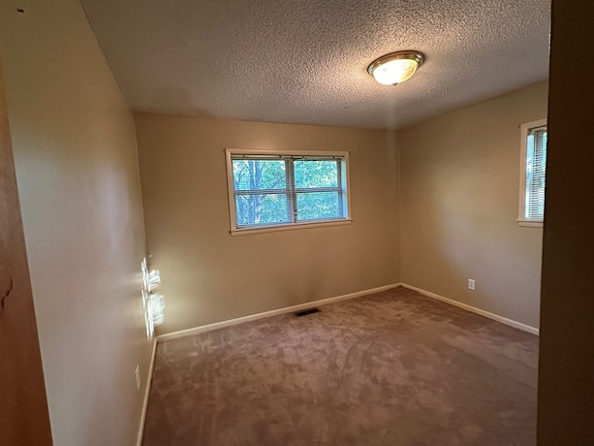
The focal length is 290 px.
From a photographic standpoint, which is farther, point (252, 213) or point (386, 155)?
point (386, 155)

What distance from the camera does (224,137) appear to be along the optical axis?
318 centimetres

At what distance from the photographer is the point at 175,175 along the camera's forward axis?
3.00m

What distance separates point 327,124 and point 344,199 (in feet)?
3.23

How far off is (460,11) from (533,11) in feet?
1.29

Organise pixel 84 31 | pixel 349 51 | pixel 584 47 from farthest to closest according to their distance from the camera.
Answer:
1. pixel 349 51
2. pixel 84 31
3. pixel 584 47

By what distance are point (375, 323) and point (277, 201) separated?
177 cm

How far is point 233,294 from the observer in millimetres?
3313

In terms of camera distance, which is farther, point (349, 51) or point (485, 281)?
point (485, 281)

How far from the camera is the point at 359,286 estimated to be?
13.3 feet

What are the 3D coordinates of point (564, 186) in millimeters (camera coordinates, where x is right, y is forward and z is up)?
(531, 578, 72)

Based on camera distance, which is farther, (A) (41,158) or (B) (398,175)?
(B) (398,175)

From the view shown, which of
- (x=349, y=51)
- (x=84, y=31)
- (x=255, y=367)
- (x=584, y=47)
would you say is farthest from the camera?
(x=255, y=367)

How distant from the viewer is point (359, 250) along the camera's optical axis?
13.1 feet

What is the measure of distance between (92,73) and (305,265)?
2.82 metres

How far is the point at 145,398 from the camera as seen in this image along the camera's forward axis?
2015 mm

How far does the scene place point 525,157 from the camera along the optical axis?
2721 millimetres

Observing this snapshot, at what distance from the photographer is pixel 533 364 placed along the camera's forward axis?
2.26 metres

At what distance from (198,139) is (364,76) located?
5.85 ft

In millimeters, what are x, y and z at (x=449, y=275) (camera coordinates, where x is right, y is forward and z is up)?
(1872, 3576, -651)

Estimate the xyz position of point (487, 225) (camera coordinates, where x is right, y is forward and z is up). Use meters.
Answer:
(2.04, 3.11, -0.03)

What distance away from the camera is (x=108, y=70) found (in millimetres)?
1786

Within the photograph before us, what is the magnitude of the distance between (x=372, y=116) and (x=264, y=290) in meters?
2.40
